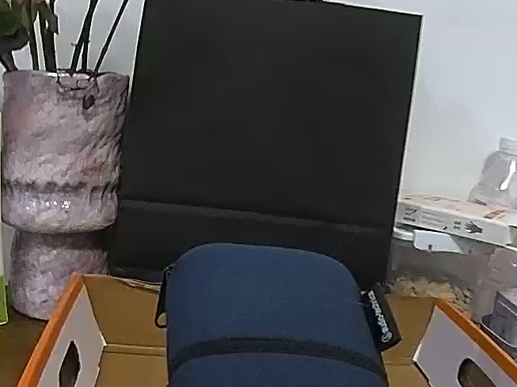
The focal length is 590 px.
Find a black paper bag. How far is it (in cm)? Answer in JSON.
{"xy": [266, 125], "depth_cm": 52.4}
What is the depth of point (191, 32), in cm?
49.9
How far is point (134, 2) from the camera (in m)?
0.580
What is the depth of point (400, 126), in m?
0.523
